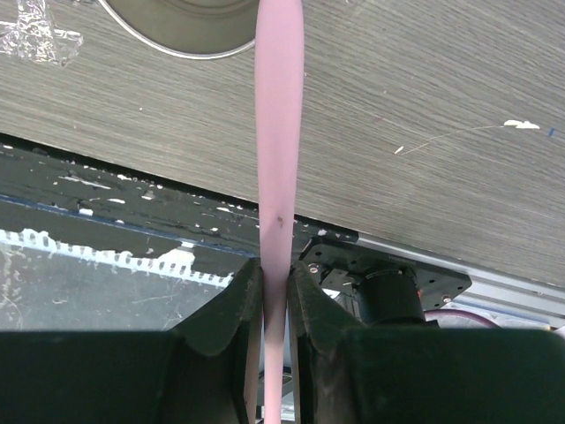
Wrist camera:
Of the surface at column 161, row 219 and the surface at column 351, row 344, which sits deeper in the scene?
the surface at column 161, row 219
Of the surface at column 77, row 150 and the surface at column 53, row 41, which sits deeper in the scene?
the surface at column 77, row 150
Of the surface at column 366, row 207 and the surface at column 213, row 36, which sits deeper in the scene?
the surface at column 366, row 207
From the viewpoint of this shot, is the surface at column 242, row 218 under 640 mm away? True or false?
true
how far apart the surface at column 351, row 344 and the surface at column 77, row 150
310 mm
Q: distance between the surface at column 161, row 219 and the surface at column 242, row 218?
73 mm
